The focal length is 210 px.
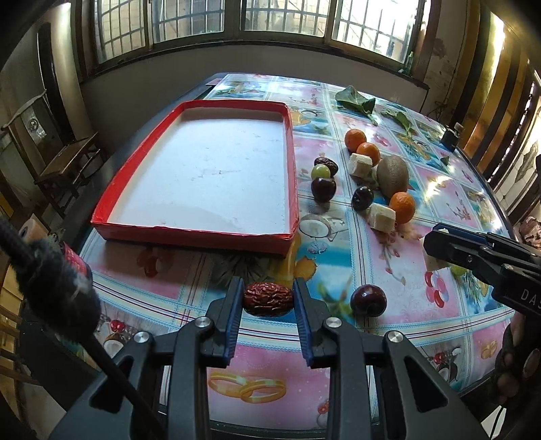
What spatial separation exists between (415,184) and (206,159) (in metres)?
0.306

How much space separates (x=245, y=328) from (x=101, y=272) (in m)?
0.148

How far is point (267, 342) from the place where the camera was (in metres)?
0.132

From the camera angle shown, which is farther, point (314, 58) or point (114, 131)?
point (114, 131)

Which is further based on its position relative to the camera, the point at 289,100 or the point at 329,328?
the point at 289,100

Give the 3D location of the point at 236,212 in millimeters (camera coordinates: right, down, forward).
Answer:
(-30, -16, 198)

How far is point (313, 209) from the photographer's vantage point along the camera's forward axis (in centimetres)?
21.2

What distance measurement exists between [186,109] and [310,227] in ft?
1.048

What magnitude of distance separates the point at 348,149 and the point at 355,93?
0.320 m

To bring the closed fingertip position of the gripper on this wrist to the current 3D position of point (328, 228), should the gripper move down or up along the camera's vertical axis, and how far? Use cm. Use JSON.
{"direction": "up", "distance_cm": 3.5}

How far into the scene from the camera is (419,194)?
24.8cm

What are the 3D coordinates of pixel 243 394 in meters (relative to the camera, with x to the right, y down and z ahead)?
(-0.017, 0.110, 0.106)

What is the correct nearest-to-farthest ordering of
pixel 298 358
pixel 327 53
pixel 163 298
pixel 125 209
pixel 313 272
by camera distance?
1. pixel 298 358
2. pixel 163 298
3. pixel 313 272
4. pixel 125 209
5. pixel 327 53

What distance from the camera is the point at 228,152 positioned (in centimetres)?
25.7

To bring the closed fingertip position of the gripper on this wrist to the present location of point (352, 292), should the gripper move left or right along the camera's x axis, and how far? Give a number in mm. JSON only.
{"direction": "right", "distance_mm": 71}

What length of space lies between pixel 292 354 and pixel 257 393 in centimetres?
3.8

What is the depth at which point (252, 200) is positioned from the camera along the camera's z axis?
0.208 m

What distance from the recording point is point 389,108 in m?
0.447

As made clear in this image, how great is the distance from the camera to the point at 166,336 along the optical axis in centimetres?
7.0

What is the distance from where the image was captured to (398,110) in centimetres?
45.5

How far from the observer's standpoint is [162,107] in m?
1.173

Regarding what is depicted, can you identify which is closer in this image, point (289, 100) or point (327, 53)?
point (289, 100)

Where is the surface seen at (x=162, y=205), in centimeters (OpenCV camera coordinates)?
(-11.0, -2.4, 19.7)

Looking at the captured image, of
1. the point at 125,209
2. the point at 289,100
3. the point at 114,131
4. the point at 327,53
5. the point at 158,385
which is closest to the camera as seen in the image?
the point at 158,385

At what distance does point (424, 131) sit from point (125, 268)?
2.367 ft

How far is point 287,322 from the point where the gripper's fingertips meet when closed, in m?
0.039

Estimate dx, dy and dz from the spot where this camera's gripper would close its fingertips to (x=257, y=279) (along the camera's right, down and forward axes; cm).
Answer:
(-0.9, 0.5, 3.3)
